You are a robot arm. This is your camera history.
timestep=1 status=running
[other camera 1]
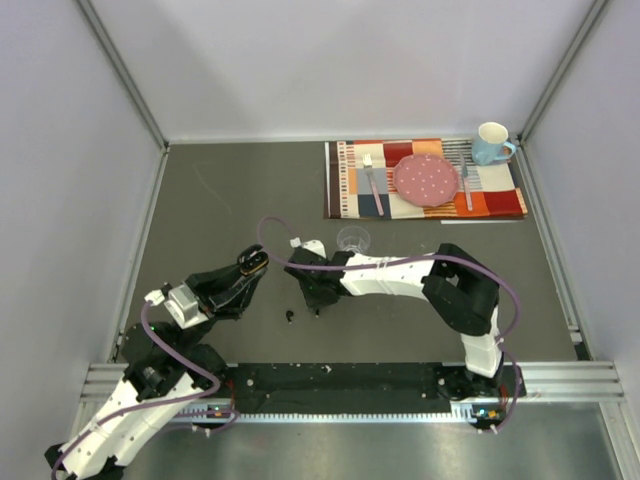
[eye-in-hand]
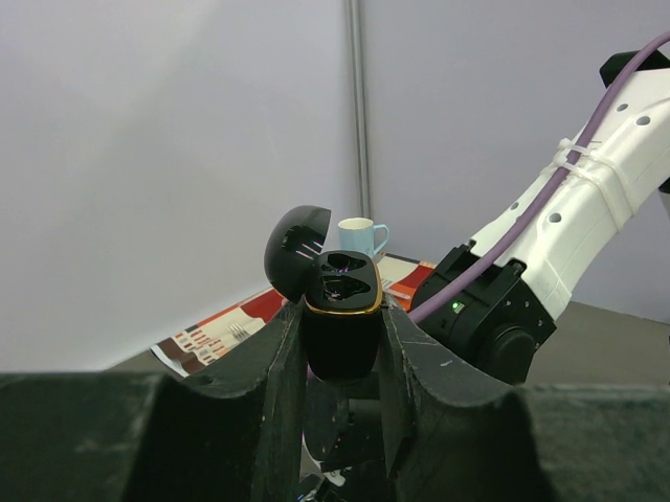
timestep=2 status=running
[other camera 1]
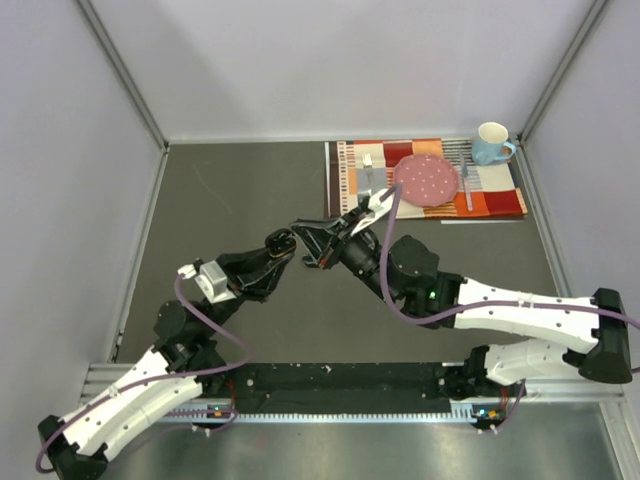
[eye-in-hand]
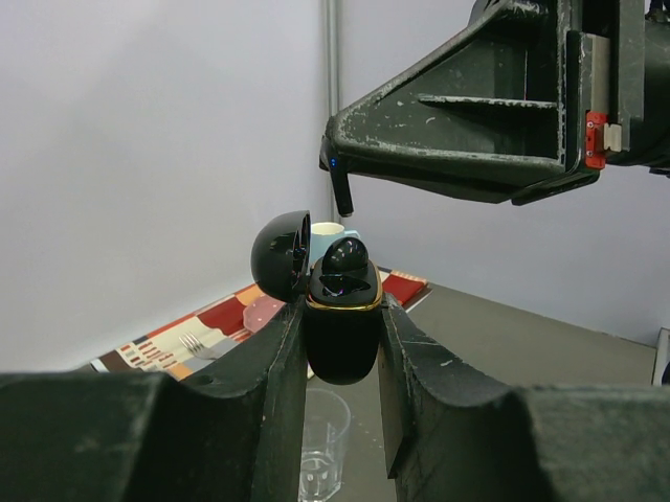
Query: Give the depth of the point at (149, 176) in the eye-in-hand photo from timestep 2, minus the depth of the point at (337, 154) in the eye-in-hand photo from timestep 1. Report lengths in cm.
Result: -34.6 centimeters
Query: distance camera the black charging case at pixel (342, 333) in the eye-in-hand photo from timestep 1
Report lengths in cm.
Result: 12.3 centimeters
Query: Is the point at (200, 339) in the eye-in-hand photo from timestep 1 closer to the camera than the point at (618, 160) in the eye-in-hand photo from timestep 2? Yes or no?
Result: no
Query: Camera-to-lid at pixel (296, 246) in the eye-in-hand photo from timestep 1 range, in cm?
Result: 11.9 centimeters
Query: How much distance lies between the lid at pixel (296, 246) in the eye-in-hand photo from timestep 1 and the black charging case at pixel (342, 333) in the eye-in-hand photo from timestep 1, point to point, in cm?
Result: 3.0 centimeters
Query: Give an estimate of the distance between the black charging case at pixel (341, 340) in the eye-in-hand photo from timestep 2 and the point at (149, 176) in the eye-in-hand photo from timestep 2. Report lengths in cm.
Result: 67.6 centimeters
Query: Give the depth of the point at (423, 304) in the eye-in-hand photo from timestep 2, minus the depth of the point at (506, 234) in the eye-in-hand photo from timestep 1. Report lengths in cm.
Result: 54.1 centimeters
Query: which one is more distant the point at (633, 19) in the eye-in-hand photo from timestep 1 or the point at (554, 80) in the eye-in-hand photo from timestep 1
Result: the point at (554, 80) in the eye-in-hand photo from timestep 1
